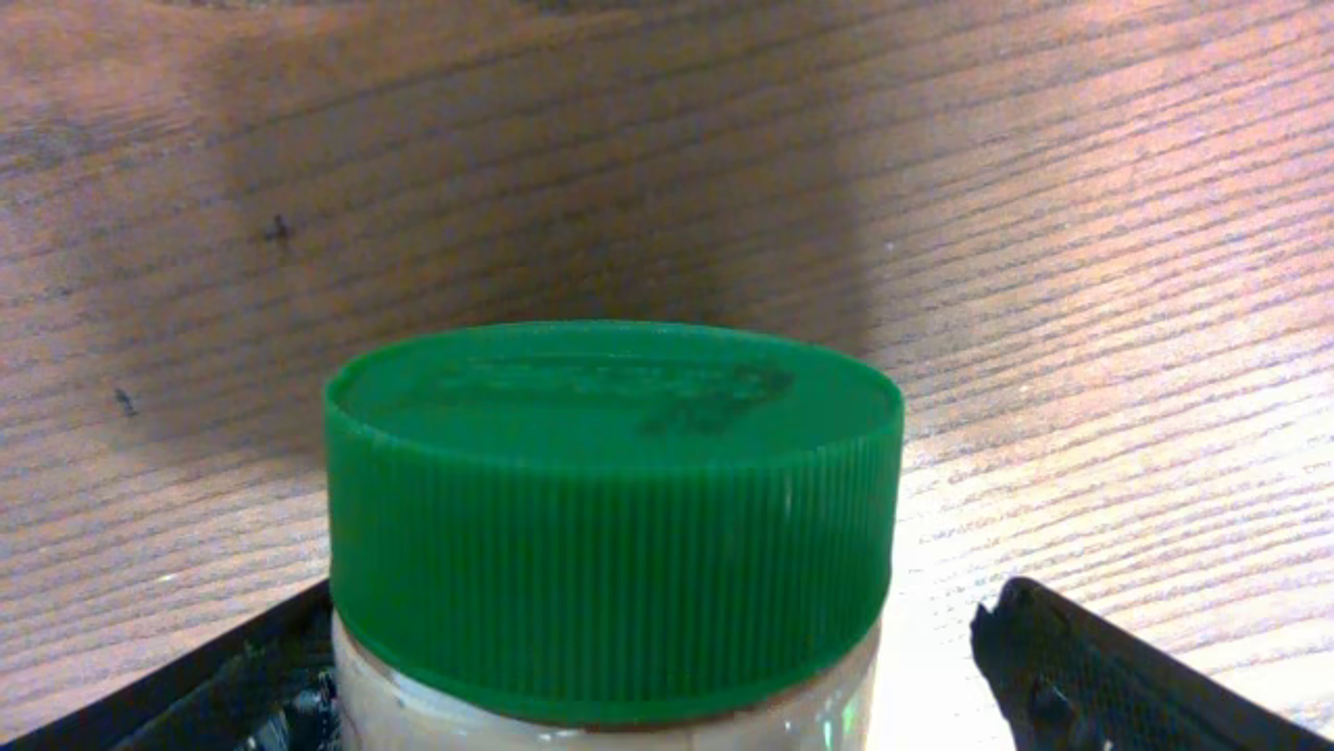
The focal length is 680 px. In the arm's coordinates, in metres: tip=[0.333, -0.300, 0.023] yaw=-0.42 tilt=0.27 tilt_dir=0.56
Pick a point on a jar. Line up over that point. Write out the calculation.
Jar: at (626, 706)
Spot straight below the gripper: (642, 519)
Offset right in the picture: about -0.008 m
Offset up in the picture: about 0.013 m, after correcting for the viewing angle (in raw pixels, the point is below the landing spot)
Picture right, in the arm's axes = (cos(yaw), sin(yaw)) = (cos(-0.42), sin(-0.42)) = (0.913, -0.408)
Picture up, in the arm's axes = (-sin(yaw), cos(yaw)) = (0.408, 0.913)
Move = offset right * picture right + offset up * picture up = -0.008 * (0.913, -0.408) + 0.013 * (0.408, 0.913) = (-0.002, 0.015) m
New position = tip + move = (0.333, -0.300) + (-0.002, 0.015) = (0.331, -0.285) m
Distance to move = sqrt((-0.002)^2 + 0.015^2) = 0.015 m
Lined up before moving (within 0.02 m)? 0.015 < 0.02, so yes
